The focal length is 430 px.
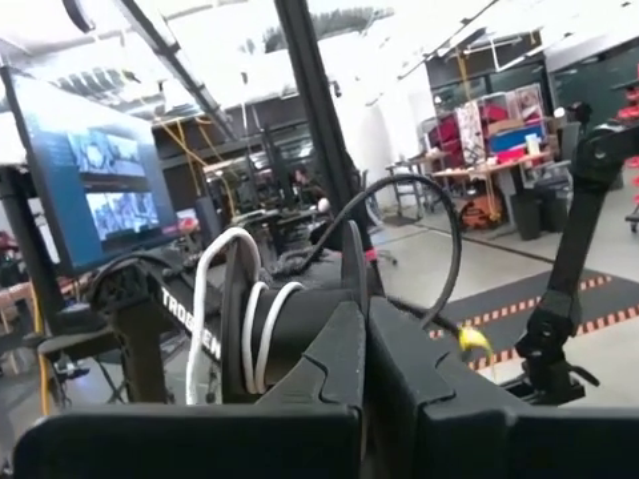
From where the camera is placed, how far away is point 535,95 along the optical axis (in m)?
5.207

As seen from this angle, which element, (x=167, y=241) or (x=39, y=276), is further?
(x=167, y=241)

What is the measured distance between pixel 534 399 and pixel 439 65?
5736mm

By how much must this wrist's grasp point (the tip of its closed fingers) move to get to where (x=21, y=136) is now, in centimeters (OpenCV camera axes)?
(-58.0, -21.7, 71.8)

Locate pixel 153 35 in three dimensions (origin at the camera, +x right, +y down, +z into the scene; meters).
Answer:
(-1.084, -1.337, 2.838)

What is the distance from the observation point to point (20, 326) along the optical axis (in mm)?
2924

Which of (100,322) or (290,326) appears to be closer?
(290,326)

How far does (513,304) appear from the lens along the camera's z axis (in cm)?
279.5

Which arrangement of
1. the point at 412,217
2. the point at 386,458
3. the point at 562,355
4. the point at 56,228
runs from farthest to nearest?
the point at 412,217
the point at 56,228
the point at 562,355
the point at 386,458

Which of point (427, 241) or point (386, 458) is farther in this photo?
point (427, 241)

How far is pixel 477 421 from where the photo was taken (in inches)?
1.70

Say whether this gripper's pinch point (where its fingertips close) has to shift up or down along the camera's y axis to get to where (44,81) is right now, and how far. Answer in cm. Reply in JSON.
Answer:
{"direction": "up", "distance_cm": 35.3}

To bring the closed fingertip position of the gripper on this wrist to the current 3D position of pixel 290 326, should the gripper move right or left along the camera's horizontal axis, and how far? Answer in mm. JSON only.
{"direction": "left", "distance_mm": 29}

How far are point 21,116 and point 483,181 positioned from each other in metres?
4.997

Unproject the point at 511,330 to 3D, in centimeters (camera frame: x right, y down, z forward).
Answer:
(110.3, 52.3, 244.0)

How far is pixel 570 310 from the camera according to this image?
1.992 feet

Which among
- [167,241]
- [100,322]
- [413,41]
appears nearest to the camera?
[100,322]

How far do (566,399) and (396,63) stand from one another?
5.427 m

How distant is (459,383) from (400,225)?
6.245 meters

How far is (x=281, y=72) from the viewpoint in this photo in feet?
16.130

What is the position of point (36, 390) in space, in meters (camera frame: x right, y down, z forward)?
(-1.761, 0.942, 2.682)

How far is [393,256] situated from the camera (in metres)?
4.887

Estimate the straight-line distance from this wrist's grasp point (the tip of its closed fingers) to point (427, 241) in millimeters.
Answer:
5148

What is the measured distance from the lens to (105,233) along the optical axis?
40.00 inches

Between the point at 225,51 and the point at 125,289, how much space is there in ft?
14.603

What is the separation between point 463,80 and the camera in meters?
5.573

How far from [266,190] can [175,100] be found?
146.7 cm
